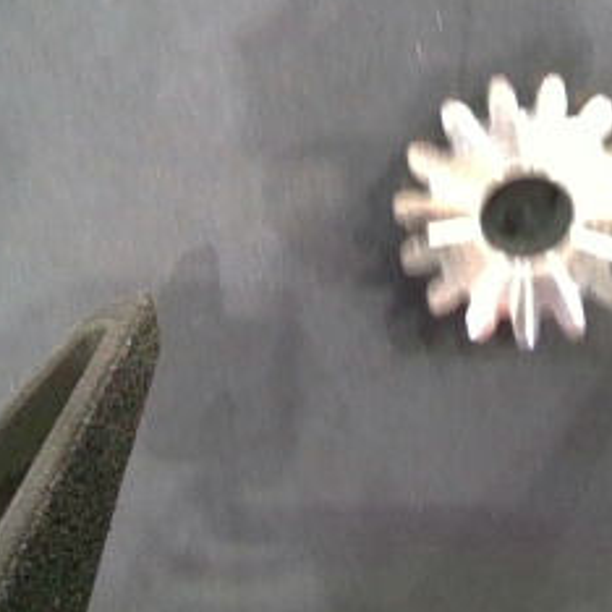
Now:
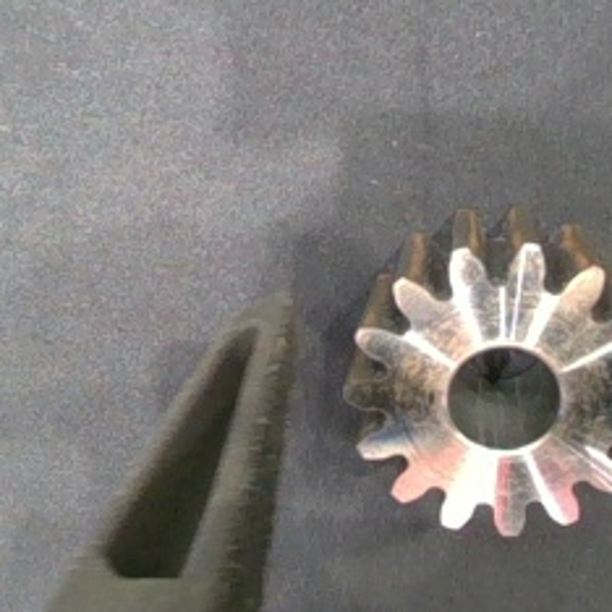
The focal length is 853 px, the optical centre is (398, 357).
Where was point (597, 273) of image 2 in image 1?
[607, 106]
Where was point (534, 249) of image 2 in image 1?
[557, 83]
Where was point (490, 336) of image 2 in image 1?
[519, 157]
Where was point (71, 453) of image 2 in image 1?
[135, 292]
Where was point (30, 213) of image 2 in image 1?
[120, 68]
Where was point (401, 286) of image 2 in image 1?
[447, 112]
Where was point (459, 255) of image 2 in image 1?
[495, 87]
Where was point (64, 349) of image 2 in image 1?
[138, 193]
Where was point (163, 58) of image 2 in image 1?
out of view
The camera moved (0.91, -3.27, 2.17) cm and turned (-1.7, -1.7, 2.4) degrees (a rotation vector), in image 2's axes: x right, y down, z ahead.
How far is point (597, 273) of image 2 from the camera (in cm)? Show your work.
Same point in image 1: (607, 106)
Lens distortion: small
With the camera's turn undone = (607, 106) rotated by (1.7, 1.7, -2.4) degrees = (625, 67)
Shift in y = 67 - 273 = -206 px
Pixels from centre = 67 - 357 = -290 px
Depth = (focal length * move down - pixels from centre * move ahead) / shift = (853 * (-3.27) - (-290) * 2.17) / (-206) = (-2789.31 - (-629.3)) / (-206) = -2160.01 / (-206) = 10.5 cm
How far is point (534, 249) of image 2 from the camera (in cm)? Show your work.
Same point in image 1: (557, 83)
Lens distortion: small
With the camera's turn undone = (557, 83) rotated by (1.7, 1.7, -2.4) degrees = (573, 46)
Shift in y = 46 - 249 = -203 px
Pixels from centre = 46 - 357 = -311 px
Depth = (focal length * move down - pixels from centre * move ahead) / shift = (853 * (-3.27) - (-311) * 2.17) / (-203) = (-2789.31 - (-674.87)) / (-203) = -2114.44 / (-203) = 10.4 cm
